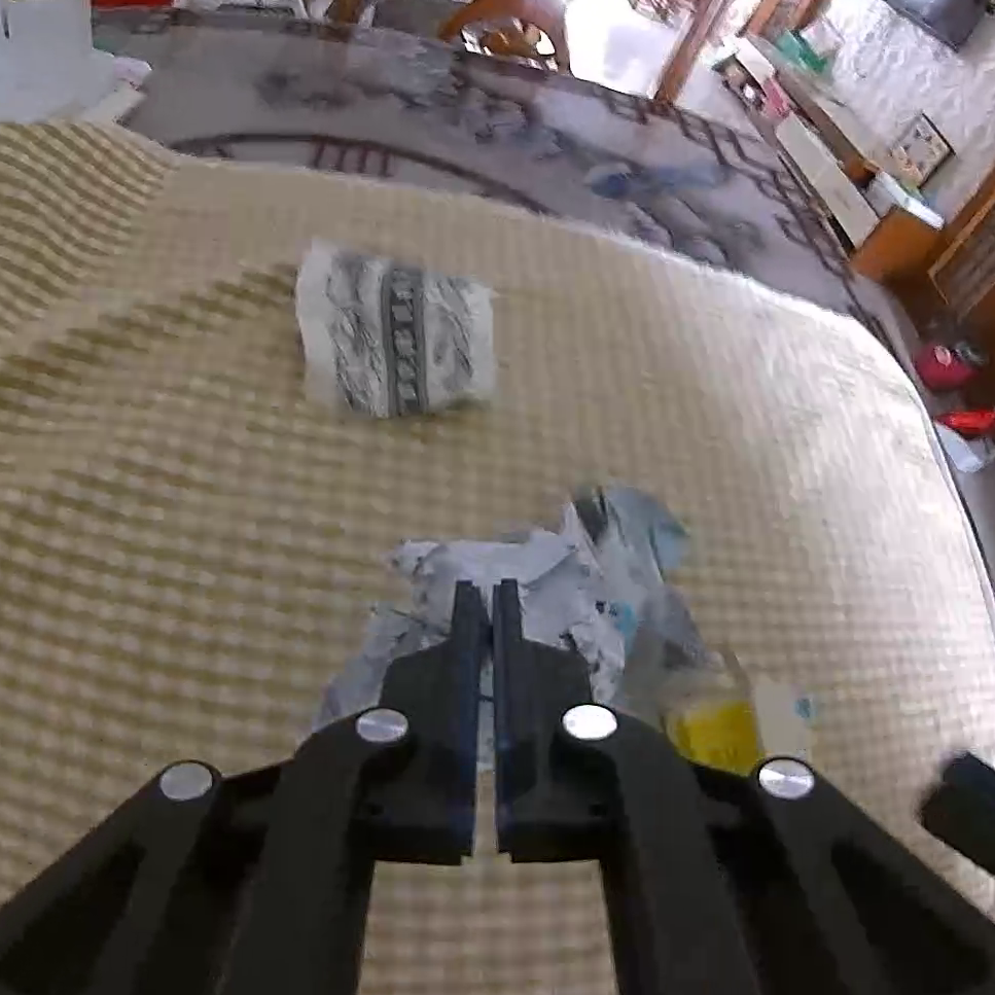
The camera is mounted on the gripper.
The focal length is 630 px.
With the camera at the origin and axes x right, y down, z forward, what are the coordinates of the printed paper wad in centimetres?
Answer: (-3.6, -3.9, 24.8)
